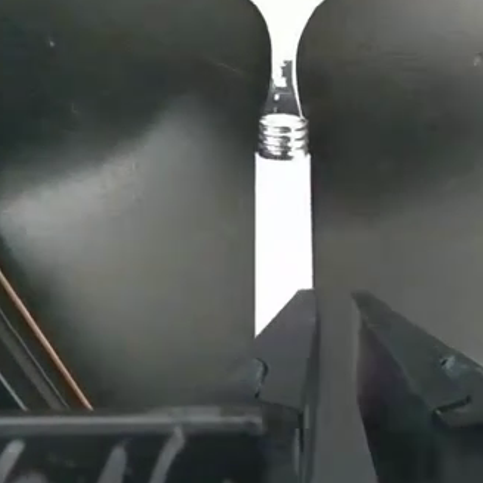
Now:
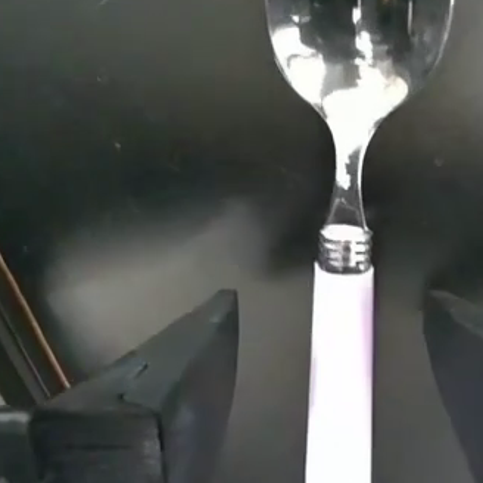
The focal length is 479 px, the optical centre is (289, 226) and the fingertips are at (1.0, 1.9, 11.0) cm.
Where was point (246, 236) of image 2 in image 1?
[191, 133]
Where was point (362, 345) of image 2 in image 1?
[303, 227]
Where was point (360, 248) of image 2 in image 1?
[297, 135]
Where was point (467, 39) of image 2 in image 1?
out of view
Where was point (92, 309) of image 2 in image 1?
[38, 222]
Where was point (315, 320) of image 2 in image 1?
[258, 206]
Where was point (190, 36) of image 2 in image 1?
out of view
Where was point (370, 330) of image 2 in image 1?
[309, 213]
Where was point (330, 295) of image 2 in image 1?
[271, 180]
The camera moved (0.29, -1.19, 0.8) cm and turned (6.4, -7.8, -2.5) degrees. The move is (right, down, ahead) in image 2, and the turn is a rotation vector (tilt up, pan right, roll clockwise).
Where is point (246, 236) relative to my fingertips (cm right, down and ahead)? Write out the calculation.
Same point in image 1: (191, 133)
Lens distortion: small
With the camera's turn undone = (191, 133) rotated by (-6.4, 7.8, 2.5) degrees = (261, 186)
Shift in y = 186 - 236 = -50 px
Pixels from centre = 186 - 226 = -40 px
Depth = (focal length · move down - pixels from centre · move ahead) / shift = (479 · (-1.19) - (-40) · 0.8) / (-50) = (-570.01 - (-32)) / (-50) = -538.01 / (-50) = 10.8 cm
Right of the camera = (x - centre x) · depth / focal length = (246 - 289) · 10.8 / 479 = -1.0 cm
Down from the camera = (y - centre y) · depth / focal length = (236 - 226) · 10.8 / 479 = 0.2 cm
Offset = (right, down, depth) - fingertips = (-1.0, 0.2, 10.8) - (1.0, 1.9, 11.0) = (-2.0, -1.7, -0.2) cm
Between the fingers? maybe
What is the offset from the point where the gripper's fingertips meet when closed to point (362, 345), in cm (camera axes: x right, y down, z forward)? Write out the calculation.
Same point in image 1: (303, 227)
Lens distortion: small
With the camera's turn undone = (303, 227) rotated by (-6.4, 7.8, 2.5) degrees = (368, 283)
Shift in y = 283 - 345 = -62 px
Pixels from centre = 283 - 226 = 57 px
Depth = (focal length · move down - pixels from centre · move ahead) / shift = (479 · (-1.19) - 57 · 0.8) / (-62) = (-570.01 - 45.6) / (-62) = -615.61 / (-62) = 9.9 cm
Right of the camera = (x - centre x) · depth / focal length = (362 - 289) · 9.9 / 479 = 1.5 cm
Down from the camera = (y - centre y) · depth / focal length = (345 - 226) · 9.9 / 479 = 2.5 cm
Offset = (right, down, depth) - fingertips = (1.5, 2.5, 9.9) - (1.0, 1.9, 11.0) = (0.5, 0.6, -1.1) cm
Between the fingers? yes
